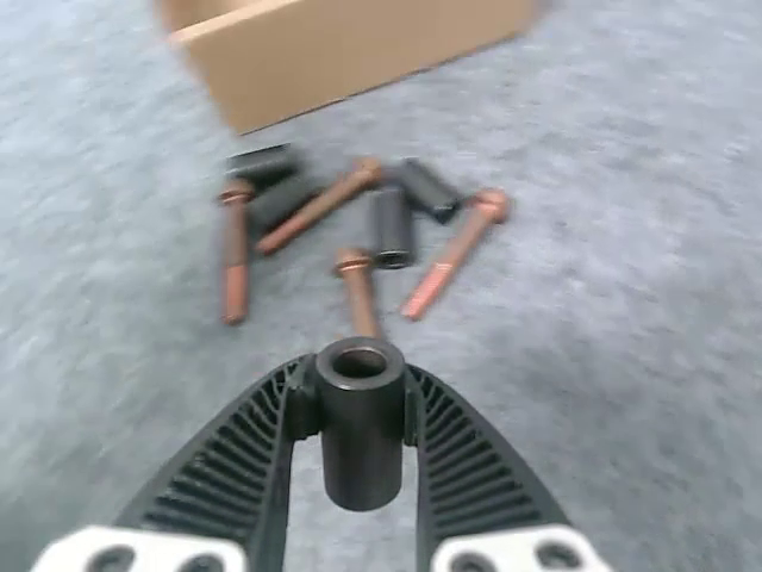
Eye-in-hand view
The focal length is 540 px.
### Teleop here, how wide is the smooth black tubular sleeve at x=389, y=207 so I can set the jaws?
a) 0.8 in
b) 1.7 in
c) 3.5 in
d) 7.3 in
a)

